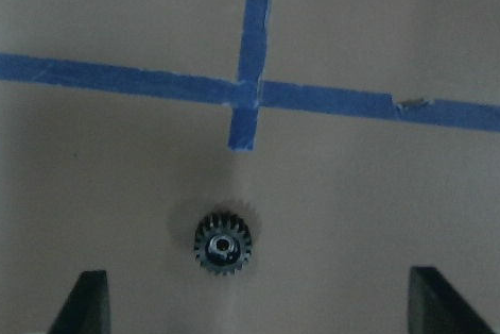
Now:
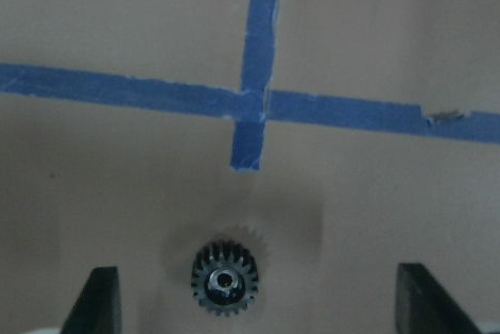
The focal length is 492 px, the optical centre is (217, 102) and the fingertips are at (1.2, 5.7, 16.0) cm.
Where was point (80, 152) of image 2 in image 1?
[99, 135]
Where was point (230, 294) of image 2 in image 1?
[227, 256]
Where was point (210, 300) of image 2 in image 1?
[210, 261]
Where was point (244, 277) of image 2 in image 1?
[239, 242]
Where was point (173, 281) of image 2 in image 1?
[178, 245]
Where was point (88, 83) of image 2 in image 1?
[106, 75]
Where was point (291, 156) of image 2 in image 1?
[280, 138]
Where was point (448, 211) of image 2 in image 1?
[415, 185]
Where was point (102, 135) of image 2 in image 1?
[118, 120]
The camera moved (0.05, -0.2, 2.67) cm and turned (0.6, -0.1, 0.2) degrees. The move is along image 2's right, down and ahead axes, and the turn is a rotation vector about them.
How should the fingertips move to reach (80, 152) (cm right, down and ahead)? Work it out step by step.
In image 1: (99, 135)
Lens distortion: small
Corrected for the turn = (99, 135) rotated by (-0.6, 0.1, -0.2) degrees = (100, 141)
Shift in x = 100 - 80 = 20 px
Pixels from centre = 100 - 217 = -117 px
Depth = (focal length · move right - pixels from centre · move ahead) / shift = (492 · 0.05 - (-117) · 2.67) / 20 = (24.6 - (-312.39)) / 20 = 336.99 / 20 = 16.8 cm
Right of the camera = (x - centre x) · depth / focal length = (80 - 217) · 16.8 / 492 = -4.7 cm
Down from the camera = (y - centre y) · depth / focal length = (152 - 102) · 16.8 / 492 = 1.7 cm
Offset = (right, down, depth) - fingertips = (-4.7, 1.7, 16.8) - (1.2, 5.7, 16.0) = (-5.9, -4.0, 0.8) cm
Would the fingertips close on that exact spot? no
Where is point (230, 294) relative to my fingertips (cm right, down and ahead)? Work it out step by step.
In image 1: (227, 256)
Lens distortion: small
Corrected for the turn = (227, 256) rotated by (-0.6, 0.1, -0.2) degrees = (228, 262)
Shift in y = 262 - 294 = -32 px
Pixels from centre = 262 - 102 = 160 px
Depth = (focal length · move down - pixels from centre · move ahead) / shift = (492 · (-0.2) - 160 · 2.67) / (-32) = (-98.4 - 427.2) / (-32) = -525.6 / (-32) = 16.4 cm
Right of the camera = (x - centre x) · depth / focal length = (230 - 217) · 16.4 / 492 = 0.4 cm
Down from the camera = (y - centre y) · depth / focal length = (294 - 102) · 16.4 / 492 = 6.4 cm
Offset = (right, down, depth) - fingertips = (0.4, 6.4, 16.4) - (1.2, 5.7, 16.0) = (-0.8, 0.7, 0.4) cm
Would the fingertips close on that exact spot? yes
